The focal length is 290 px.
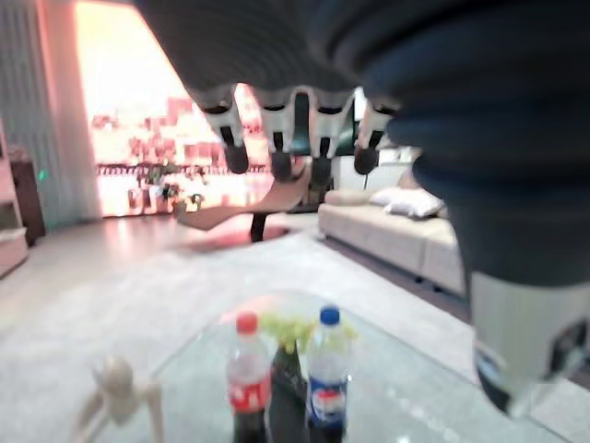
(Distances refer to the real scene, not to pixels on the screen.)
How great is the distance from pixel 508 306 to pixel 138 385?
1.361 ft

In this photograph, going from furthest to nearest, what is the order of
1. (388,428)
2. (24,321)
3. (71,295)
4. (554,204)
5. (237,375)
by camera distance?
(71,295) → (24,321) → (388,428) → (237,375) → (554,204)

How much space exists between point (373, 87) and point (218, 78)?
0.05 m

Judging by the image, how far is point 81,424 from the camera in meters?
0.30

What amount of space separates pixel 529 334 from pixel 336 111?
0.10 m

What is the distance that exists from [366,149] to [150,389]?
394mm

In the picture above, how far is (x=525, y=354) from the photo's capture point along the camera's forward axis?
7.0 centimetres

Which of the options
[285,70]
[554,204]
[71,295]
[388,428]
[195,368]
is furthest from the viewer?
[71,295]

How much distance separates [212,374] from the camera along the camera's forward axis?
1.851 feet

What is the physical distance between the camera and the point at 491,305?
6.9cm

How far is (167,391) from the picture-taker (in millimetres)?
529

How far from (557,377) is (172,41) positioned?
0.13 metres

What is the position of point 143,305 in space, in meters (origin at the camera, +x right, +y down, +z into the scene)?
(-0.911, 0.407, 1.640)

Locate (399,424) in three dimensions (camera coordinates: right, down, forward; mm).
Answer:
(168, 326, 487)

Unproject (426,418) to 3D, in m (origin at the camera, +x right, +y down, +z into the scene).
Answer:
(0.220, 0.325, 0.499)

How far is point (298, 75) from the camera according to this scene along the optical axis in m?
0.08

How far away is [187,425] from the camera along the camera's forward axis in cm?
45.7

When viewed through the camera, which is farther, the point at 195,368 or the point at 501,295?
the point at 195,368

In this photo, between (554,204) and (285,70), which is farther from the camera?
(285,70)

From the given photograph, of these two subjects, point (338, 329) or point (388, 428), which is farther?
point (388, 428)

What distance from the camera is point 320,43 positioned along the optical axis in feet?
0.20

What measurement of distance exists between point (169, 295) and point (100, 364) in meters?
1.59

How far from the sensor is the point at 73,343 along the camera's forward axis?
1263 mm
